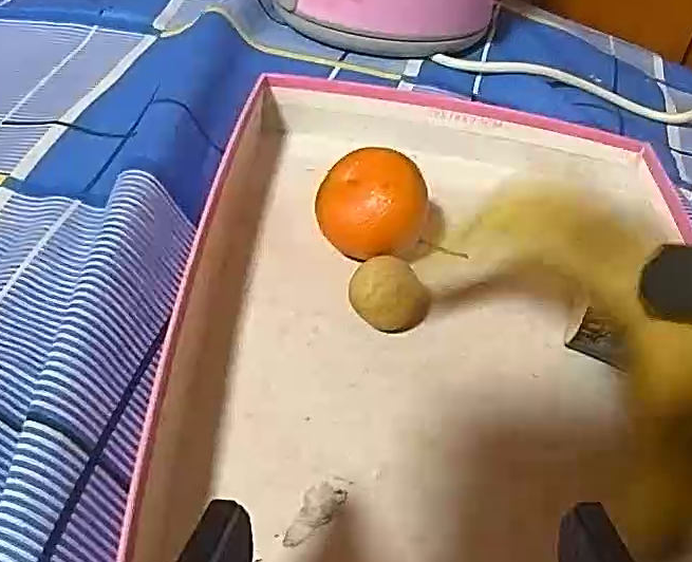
Not the pixel distance, the real one: how far is the small tan fruit seen at (x=390, y=293) from the tray seen at (x=187, y=293) (cm)? 6.6 cm or so.
Camera distance of the small tan fruit seen at (x=390, y=293) (cm)? I'd estimate 21.2 cm.
What is the Euclidean distance between pixel (x=611, y=345) and pixel (x=44, y=198) (cm)? About 23.1 cm.
Work out whether pixel (x=515, y=62) or the tray seen at (x=187, y=293) is the more distant one. My answer is pixel (x=515, y=62).
So how far away from us is pixel (x=672, y=340) in this picture (cm)? That's 17.0 cm.
closer to camera: pixel (x=611, y=345) or pixel (x=44, y=198)? Pixel (x=611, y=345).
Which of pixel (x=628, y=129) and pixel (x=342, y=368) is the camera farther from? The farther one is pixel (x=628, y=129).
